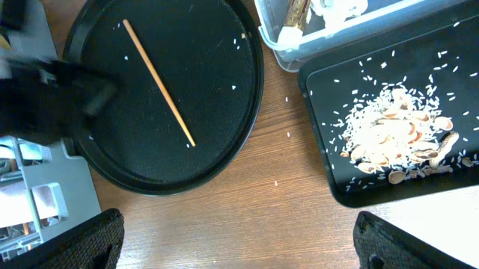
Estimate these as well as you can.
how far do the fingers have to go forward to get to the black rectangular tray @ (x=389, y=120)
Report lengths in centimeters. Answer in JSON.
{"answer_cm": 21.9}
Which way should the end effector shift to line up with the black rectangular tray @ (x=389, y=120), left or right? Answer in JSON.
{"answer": "right"}
